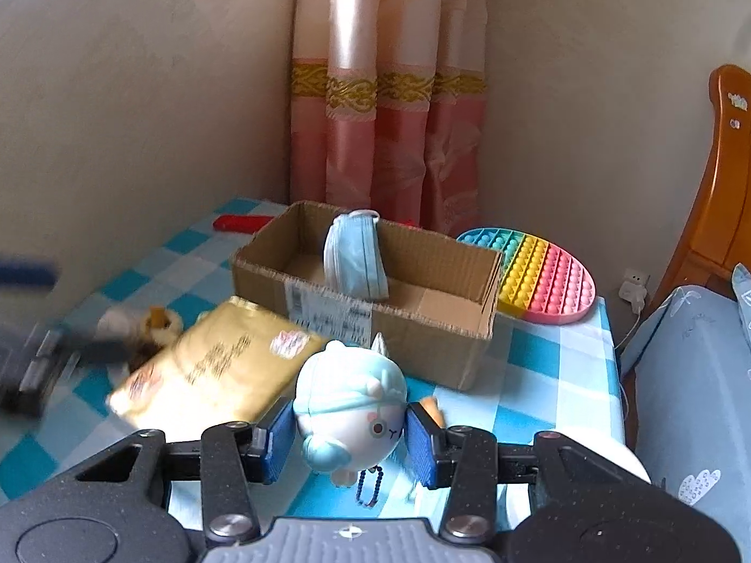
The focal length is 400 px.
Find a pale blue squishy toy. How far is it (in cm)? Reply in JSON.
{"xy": [350, 393], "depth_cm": 12.3}
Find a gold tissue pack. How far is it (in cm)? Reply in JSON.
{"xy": [230, 366], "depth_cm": 25.3}
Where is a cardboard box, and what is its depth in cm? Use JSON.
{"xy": [416, 317], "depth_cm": 29.7}
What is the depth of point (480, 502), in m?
0.06
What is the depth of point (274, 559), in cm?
4.9
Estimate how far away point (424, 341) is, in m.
0.30
